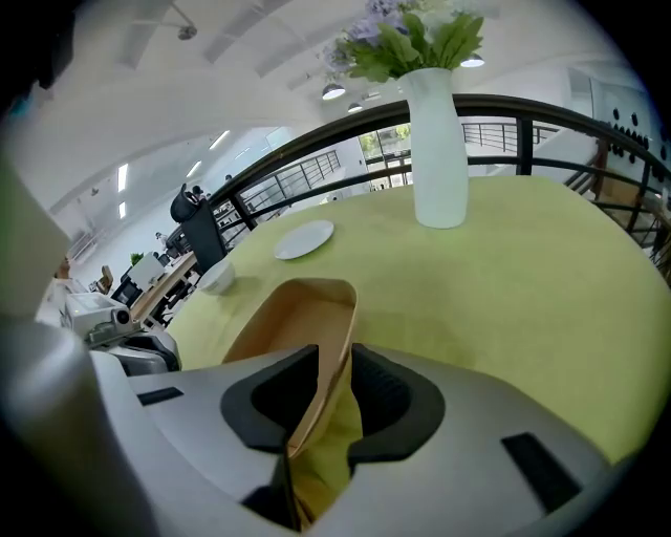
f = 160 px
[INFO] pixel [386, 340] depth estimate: 0.143 m.
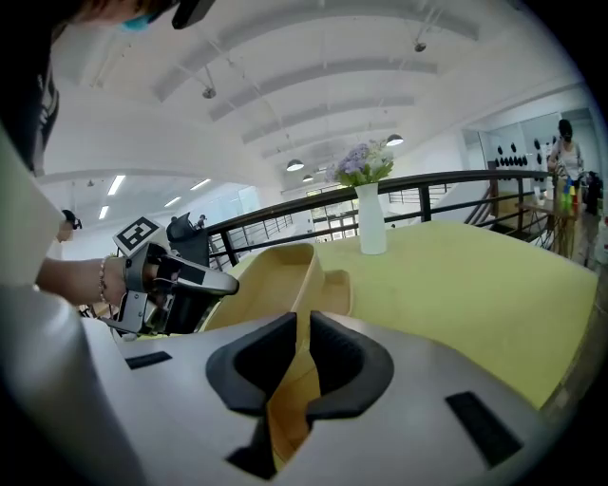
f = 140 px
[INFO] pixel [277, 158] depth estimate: 4.798 m.
